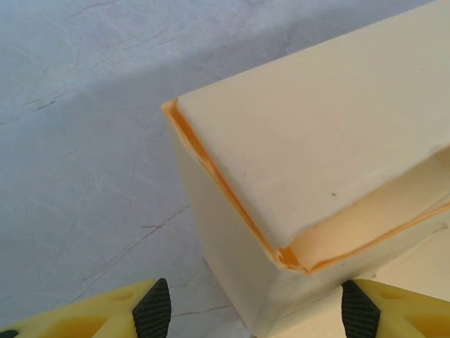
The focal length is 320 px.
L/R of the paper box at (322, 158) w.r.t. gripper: right
